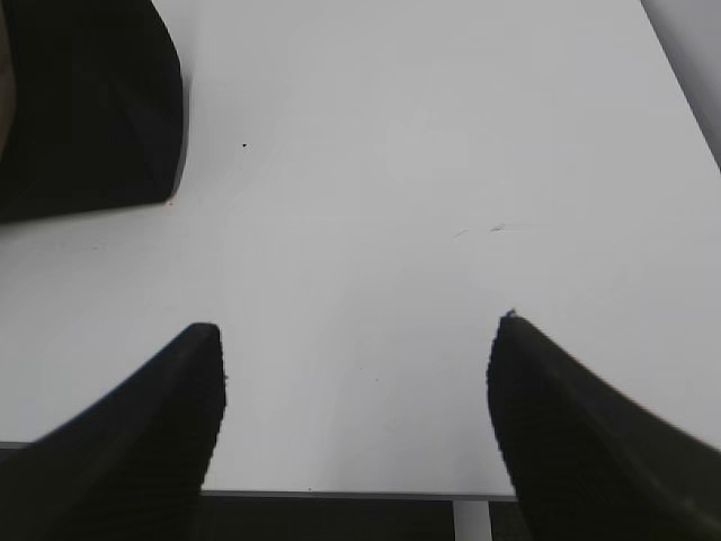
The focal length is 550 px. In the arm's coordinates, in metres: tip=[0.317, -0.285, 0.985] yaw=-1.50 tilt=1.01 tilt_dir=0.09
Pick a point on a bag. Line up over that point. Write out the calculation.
Bag: at (91, 113)
Spot straight below the gripper: (367, 516)
Error right in the image ≈ -0.172 m
Error up in the image ≈ 0.232 m
Image right, in the arm's axes = (cos(yaw), sin(yaw)) = (cos(-1.50), sin(-1.50)) = (0.071, -0.997)
Image up, in the arm's axes = (-sin(yaw), cos(yaw)) = (0.997, 0.071)
Move = error right × image right + error up × image up = -0.172 × (0.071, -0.997) + 0.232 × (0.997, 0.071) = (0.219, 0.188) m
Target = tip + move = (0.317, -0.285) + (0.219, 0.188) = (0.536, -0.097) m
Distance to move = √(0.219² + 0.188²) = 0.289 m
Lined up to begin with (within 0.02 m)? 0.289 ≥ 0.02, so no
